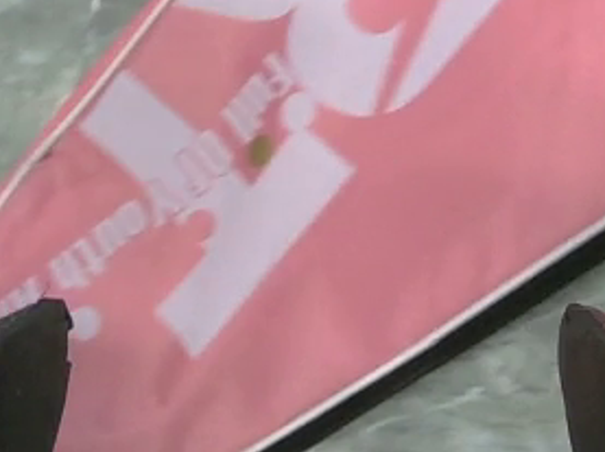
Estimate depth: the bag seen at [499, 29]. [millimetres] 274 mm
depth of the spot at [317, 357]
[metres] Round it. 0.28 m
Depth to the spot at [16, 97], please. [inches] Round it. 14 in
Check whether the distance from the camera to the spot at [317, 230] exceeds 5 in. Yes
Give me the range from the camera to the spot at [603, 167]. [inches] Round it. 10 in
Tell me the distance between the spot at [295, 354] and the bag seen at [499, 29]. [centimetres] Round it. 12 cm
